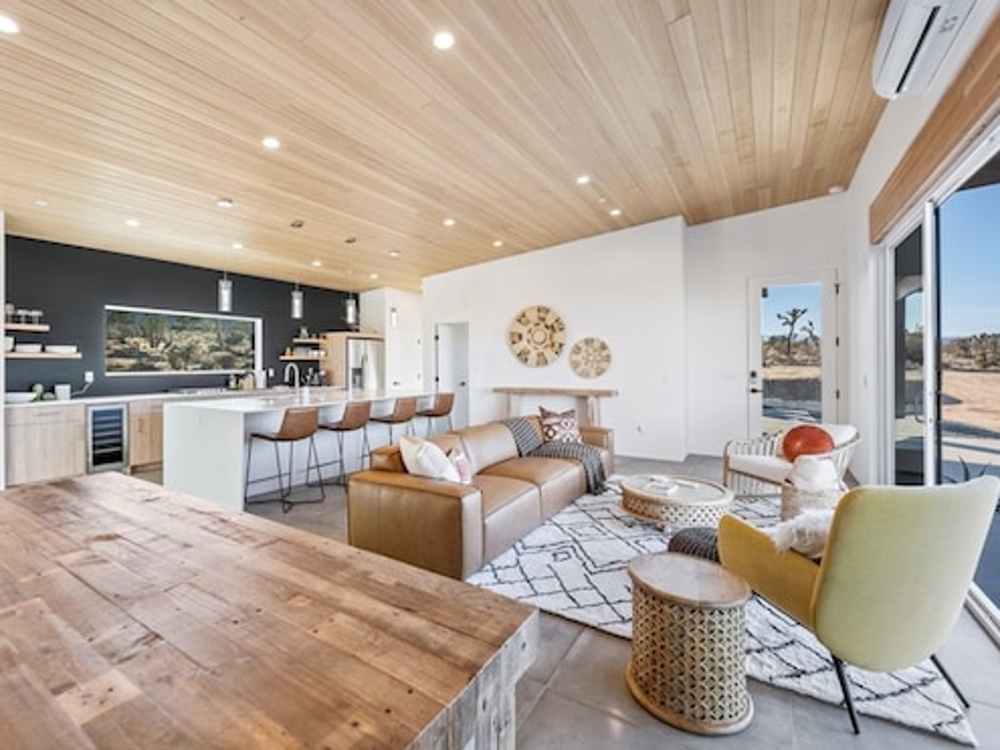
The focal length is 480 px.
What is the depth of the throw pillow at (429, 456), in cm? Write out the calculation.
Edges: (399, 438), (461, 481)
Real span ≈ 46.5 cm
Apparent span = √((461 - 399)² + (481 - 438)²) = 75 px
Distance = focal length · real span / apparent span = 480 · 46.5 / 75 = 297.6 cm
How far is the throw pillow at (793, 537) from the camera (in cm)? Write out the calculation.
Edges: (760, 528), (830, 528)
Real span ≈ 26.4 cm
Apparent span = 830 - 760 = 70 px
Distance = focal length · real span / apparent span = 480 · 26.4 / 70 = 181.0 cm
